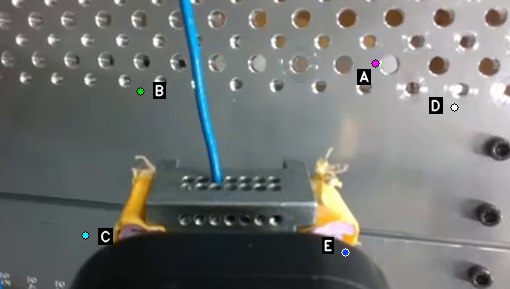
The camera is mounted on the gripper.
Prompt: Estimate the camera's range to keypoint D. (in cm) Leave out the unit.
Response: 20.5

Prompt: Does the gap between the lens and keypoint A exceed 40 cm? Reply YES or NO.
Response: NO

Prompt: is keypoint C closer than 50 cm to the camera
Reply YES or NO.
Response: YES

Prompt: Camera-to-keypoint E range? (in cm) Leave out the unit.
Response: 8.4

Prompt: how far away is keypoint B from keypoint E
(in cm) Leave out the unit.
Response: 17.3

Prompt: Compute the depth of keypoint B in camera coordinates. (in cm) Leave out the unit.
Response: 23.2

